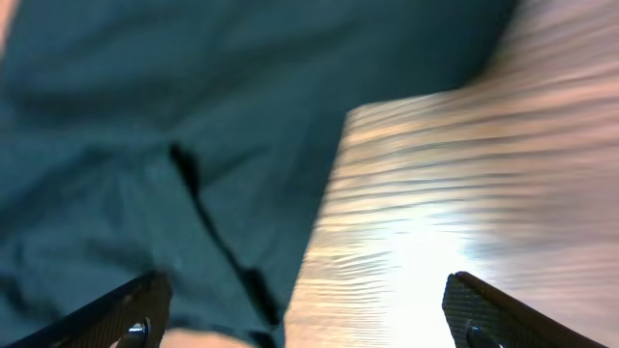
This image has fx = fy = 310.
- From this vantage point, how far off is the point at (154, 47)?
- 182 mm, roughly.
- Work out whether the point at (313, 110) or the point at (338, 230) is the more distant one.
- The point at (338, 230) is more distant.
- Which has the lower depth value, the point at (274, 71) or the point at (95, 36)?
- The point at (274, 71) is closer.
